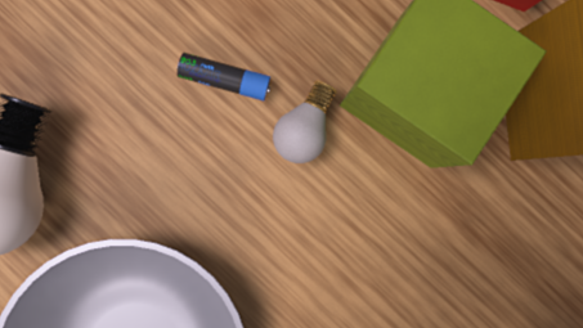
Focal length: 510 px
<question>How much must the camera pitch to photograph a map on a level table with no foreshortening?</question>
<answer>Approx. 3 deg</answer>
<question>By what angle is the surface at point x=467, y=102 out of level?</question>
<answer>Approx. 0 deg</answer>
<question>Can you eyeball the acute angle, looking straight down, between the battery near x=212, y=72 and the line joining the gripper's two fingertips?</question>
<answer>Approx. 16 deg</answer>
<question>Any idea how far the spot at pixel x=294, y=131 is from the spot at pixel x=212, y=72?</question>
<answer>Approx. 5.6cm</answer>
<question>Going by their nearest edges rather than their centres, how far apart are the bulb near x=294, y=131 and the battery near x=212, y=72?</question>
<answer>Approx. 1.4cm</answer>
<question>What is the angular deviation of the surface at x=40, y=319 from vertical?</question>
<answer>Approx. 45 deg</answer>
